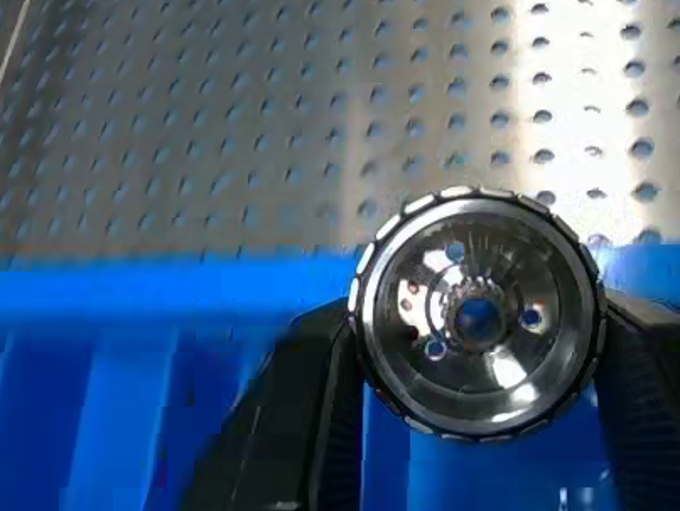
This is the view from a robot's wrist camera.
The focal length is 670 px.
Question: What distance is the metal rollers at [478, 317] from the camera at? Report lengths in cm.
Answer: 9.7 centimeters.

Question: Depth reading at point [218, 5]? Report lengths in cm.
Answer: 32.3 centimeters.

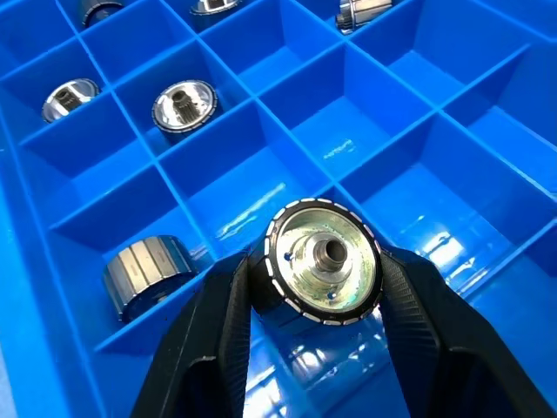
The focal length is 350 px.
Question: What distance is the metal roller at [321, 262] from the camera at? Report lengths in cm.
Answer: 9.5 centimeters.

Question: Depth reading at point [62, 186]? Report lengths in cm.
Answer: 17.7 centimeters.

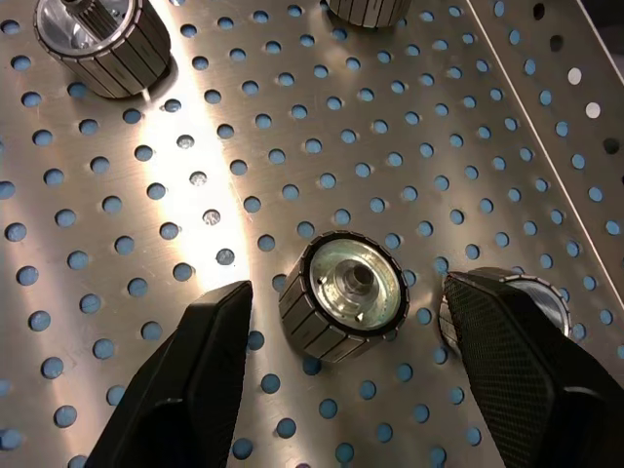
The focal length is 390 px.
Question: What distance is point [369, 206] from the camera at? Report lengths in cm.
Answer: 16.0 centimeters.

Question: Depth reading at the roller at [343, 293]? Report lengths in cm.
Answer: 11.4 centimeters.

